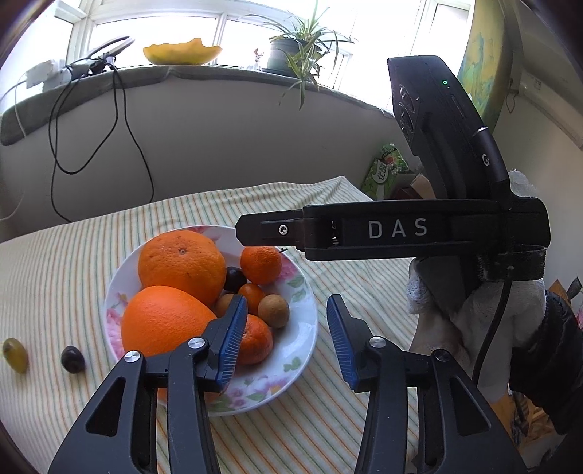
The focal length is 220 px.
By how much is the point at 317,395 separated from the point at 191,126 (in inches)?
19.29

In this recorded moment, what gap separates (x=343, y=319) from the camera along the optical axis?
0.307 feet

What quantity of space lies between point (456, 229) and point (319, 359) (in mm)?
157

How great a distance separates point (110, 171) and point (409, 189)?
2.947 ft

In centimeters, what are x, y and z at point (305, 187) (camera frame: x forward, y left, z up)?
(39.1, -3.3, 9.8)

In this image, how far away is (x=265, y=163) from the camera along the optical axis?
55.9 cm

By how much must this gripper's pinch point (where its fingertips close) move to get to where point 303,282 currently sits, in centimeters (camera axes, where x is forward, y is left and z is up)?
(6.8, -1.5, -0.1)

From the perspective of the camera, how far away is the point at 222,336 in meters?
0.08

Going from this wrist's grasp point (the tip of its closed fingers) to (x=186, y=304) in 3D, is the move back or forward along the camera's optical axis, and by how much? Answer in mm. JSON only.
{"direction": "back", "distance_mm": 22}

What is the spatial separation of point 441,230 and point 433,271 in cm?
3.7

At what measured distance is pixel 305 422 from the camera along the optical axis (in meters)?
0.13

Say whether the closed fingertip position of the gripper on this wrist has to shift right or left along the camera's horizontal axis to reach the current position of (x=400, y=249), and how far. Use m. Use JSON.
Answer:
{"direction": "right", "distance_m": 0.038}

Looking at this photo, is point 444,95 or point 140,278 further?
point 140,278

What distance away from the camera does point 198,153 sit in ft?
1.45

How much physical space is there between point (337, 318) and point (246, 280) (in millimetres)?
118

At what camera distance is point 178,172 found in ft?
1.47

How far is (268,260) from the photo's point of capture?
0.598 ft

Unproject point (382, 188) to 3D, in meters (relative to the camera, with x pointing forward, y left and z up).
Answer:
(0.767, -0.357, 0.200)

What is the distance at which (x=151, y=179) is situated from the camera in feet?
1.39

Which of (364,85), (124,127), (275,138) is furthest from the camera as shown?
(364,85)

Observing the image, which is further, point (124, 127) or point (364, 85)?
point (364, 85)

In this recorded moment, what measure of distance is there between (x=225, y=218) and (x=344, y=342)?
23.9 centimetres

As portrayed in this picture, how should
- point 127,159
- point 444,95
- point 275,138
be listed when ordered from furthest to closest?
point 275,138
point 127,159
point 444,95

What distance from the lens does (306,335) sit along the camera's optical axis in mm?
162

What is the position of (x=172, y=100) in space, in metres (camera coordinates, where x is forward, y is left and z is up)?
(0.328, 0.222, 0.276)

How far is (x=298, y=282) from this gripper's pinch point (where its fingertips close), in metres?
0.07

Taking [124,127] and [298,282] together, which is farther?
[124,127]
